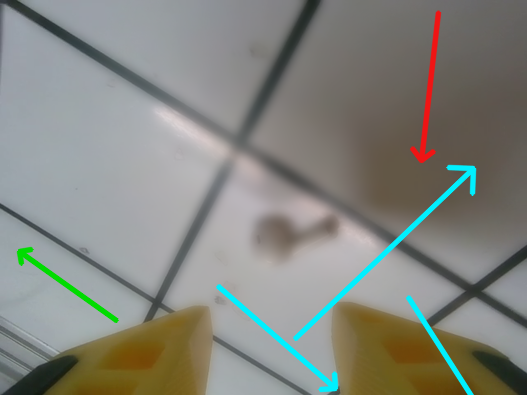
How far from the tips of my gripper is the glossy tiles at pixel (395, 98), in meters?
Roughly 0.074 metres
